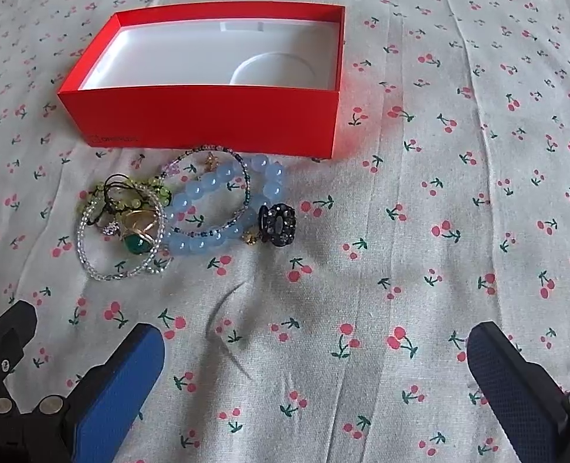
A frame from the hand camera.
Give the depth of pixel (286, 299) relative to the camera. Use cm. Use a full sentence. The estimated depth of pixel (286, 299) from the camera is 18.5 centimeters.
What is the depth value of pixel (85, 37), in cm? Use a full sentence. The range from the camera to pixel (85, 37) is 28.6 centimeters.
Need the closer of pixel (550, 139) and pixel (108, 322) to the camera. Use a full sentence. Between pixel (550, 139) and pixel (108, 322), the one closer to the camera is pixel (108, 322).
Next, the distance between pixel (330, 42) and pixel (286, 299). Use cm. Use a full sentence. distance from pixel (330, 42) to pixel (286, 299) is roughly 16.5 centimeters
